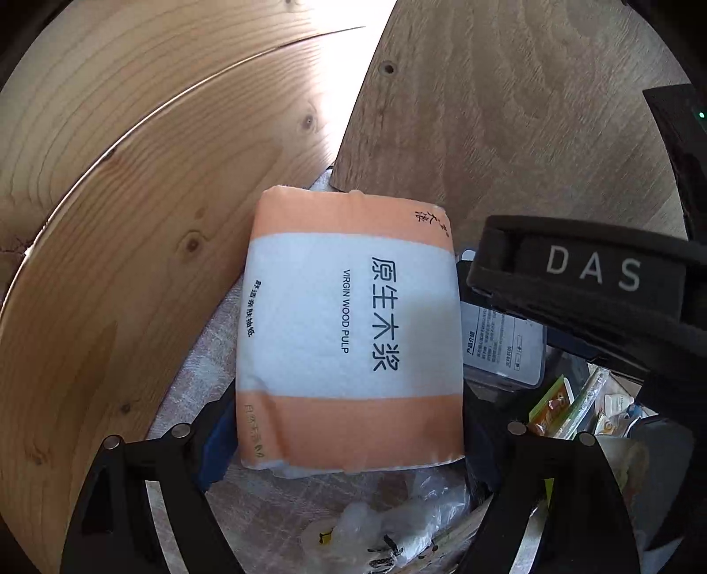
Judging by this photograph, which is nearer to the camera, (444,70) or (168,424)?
(444,70)

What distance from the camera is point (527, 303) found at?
4.9 centimetres

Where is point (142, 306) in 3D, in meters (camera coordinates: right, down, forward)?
(-0.095, 0.005, 0.099)

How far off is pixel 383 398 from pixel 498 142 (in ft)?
0.393

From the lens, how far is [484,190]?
0.390ft

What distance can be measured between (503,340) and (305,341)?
95mm

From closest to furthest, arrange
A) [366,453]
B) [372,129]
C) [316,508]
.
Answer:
[366,453]
[316,508]
[372,129]

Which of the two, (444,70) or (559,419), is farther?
(559,419)

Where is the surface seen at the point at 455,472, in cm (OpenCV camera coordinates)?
(5.6, 9.2, 11.2)

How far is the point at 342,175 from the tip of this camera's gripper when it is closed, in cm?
11.1

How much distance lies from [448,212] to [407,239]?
0.189 feet

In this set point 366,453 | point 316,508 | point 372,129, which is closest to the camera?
point 366,453

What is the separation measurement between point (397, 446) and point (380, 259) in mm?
65

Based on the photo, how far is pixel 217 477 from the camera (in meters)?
0.060

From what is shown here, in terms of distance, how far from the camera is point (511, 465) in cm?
5.3

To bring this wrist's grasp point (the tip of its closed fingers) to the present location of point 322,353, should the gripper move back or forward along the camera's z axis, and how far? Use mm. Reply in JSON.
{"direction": "back", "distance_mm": 45}

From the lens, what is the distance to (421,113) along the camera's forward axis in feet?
0.346

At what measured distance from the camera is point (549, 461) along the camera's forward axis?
49 millimetres

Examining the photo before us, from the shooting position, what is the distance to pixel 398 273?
3.71 inches

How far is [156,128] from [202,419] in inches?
4.34

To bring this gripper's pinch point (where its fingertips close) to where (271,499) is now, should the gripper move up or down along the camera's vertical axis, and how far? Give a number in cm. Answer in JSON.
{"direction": "down", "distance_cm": 6.5}

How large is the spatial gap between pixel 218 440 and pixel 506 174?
0.160m

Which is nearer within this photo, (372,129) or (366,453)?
(366,453)

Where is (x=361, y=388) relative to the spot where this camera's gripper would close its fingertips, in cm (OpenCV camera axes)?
(0.4, -0.5, -4.7)

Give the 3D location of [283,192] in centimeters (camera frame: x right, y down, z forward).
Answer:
(-2.7, -4.2, 10.3)

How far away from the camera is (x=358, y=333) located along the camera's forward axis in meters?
0.088

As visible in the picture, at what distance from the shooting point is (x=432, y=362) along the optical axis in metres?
0.088
